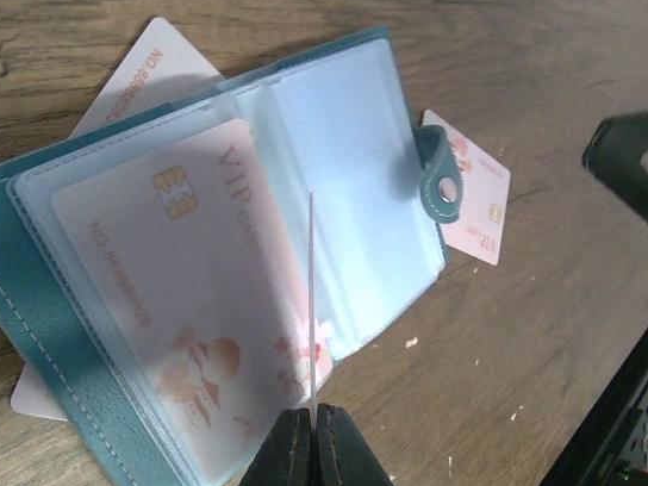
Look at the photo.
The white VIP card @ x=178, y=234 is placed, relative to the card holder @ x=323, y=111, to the left in this shot.
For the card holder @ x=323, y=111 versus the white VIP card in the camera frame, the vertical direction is up.
